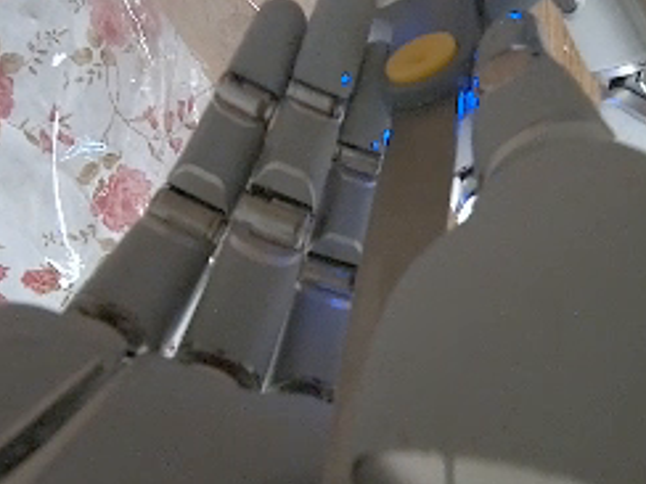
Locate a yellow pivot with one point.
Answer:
(427, 51)

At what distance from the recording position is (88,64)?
26.79 inches

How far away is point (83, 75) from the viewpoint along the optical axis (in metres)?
0.679

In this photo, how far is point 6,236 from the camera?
0.659 meters

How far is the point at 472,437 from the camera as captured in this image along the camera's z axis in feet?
0.171

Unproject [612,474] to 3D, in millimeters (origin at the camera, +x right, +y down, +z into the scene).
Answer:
(24, 18, 47)

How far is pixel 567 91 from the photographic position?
9.5 centimetres

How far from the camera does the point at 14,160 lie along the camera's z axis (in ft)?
2.114

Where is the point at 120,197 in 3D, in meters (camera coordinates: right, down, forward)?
(-0.252, -0.052, 0.766)

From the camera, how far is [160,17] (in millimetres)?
739

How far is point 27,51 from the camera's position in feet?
2.047
